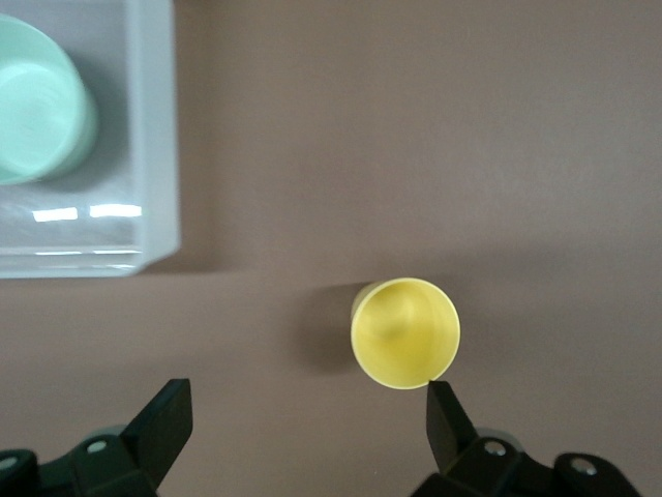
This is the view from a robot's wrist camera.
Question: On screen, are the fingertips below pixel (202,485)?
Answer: No.

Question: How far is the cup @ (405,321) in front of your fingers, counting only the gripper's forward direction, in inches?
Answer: The cup @ (405,321) is 7.4 inches ahead.

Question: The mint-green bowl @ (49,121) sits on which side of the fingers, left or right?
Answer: Going by the photo, left.

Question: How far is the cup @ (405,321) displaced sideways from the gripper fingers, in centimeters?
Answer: Probably 7.3 centimeters to the right.

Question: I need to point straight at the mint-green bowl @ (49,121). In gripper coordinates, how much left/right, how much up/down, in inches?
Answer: Go 8.9 inches to the left and 6.1 inches up.

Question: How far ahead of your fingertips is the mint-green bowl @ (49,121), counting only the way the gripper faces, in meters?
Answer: Approximately 0.179 meters.

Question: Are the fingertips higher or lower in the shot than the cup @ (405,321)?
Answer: In the shot, the fingertips appear lower than the cup @ (405,321).

